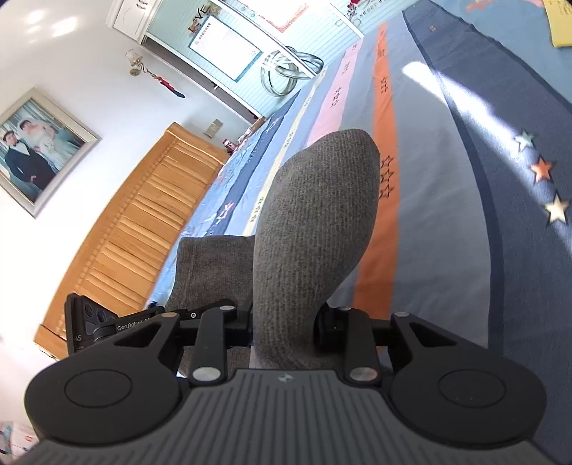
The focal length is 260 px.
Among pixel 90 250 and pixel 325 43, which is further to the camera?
pixel 325 43

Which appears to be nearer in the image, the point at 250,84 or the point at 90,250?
the point at 90,250

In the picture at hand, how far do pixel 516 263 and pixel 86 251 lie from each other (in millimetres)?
1699

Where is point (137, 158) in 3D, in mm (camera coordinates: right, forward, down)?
(-1140, 1743, -564)

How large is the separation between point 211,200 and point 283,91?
1478mm

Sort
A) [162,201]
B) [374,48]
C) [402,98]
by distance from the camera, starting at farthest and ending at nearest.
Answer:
[162,201]
[374,48]
[402,98]

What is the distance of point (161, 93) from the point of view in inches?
79.90

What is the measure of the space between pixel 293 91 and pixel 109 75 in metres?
1.768

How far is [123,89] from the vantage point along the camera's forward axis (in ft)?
5.823

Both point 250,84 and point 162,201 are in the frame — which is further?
point 250,84

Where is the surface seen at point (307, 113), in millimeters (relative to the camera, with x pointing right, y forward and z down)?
(75, 918, -441)

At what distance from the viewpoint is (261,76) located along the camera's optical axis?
2.202 metres

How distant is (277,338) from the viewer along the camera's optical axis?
3.80 inches

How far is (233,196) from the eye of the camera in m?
1.070

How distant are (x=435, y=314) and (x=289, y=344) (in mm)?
158

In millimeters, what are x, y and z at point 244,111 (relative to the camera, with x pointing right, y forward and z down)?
(-444, 2569, -1266)

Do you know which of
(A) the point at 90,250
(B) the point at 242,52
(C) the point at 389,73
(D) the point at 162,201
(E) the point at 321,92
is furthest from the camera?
(B) the point at 242,52

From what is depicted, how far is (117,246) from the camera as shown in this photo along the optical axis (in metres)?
1.330

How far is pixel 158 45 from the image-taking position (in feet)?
6.632

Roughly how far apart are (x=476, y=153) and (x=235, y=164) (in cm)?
144.9

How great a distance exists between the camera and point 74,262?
114.2cm

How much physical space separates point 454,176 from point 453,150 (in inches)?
1.80

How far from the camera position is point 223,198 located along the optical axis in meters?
1.213
